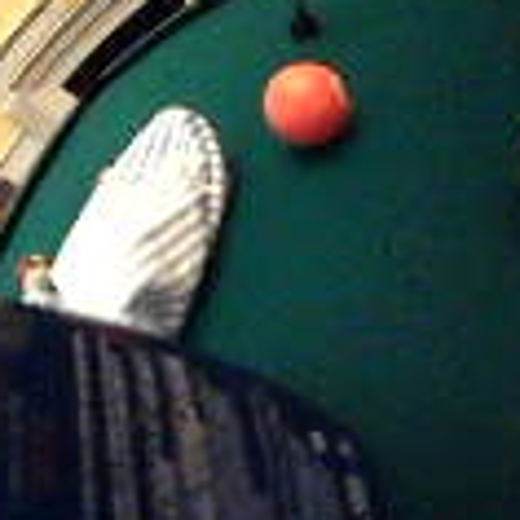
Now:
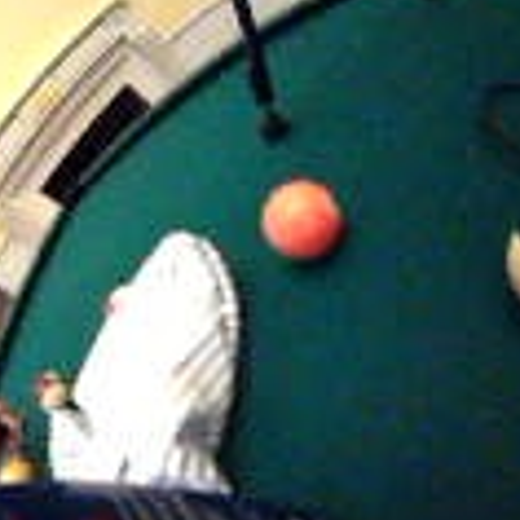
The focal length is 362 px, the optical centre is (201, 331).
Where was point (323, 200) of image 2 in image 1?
[334, 87]
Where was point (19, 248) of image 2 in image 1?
[32, 143]
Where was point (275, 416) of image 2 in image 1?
[242, 303]
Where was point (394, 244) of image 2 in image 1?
[403, 144]
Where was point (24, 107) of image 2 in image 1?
[54, 1]
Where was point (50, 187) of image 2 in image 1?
[71, 82]
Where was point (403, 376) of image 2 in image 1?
[388, 277]
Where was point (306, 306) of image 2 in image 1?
[297, 194]
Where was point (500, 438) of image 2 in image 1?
[488, 369]
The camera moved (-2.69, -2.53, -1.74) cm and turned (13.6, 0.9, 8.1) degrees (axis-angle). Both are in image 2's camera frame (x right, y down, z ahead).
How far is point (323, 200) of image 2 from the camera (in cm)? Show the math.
Match in image 1: (334, 87)
Lens distortion: too large to triangulate
Depth by eye: about 23.1 cm
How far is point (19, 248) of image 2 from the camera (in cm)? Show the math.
Match in image 1: (32, 143)
Lens distortion: too large to triangulate
Depth by eye: about 276.6 cm
